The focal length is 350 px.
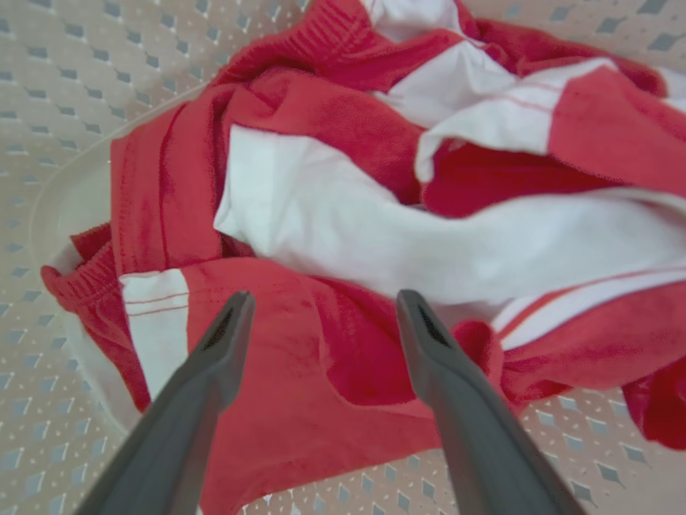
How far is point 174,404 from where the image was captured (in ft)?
0.209

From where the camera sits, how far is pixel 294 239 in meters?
0.132

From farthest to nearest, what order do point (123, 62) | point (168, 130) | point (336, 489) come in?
1. point (336, 489)
2. point (168, 130)
3. point (123, 62)

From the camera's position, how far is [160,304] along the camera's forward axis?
13.8cm

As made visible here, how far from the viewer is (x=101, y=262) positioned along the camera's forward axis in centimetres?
15.0

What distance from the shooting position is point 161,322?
13.8 cm

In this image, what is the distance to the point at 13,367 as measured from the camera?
127 millimetres

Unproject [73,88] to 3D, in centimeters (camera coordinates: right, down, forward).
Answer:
(-9.4, -5.9, 11.5)

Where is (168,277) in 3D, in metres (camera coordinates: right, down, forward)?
(-0.071, 0.008, 0.138)

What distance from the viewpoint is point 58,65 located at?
103mm

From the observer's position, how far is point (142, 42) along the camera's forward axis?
116 mm

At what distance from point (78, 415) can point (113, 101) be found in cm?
14.1

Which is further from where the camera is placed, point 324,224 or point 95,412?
point 95,412

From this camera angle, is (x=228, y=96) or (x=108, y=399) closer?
(x=228, y=96)

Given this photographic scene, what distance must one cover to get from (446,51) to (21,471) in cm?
22.6

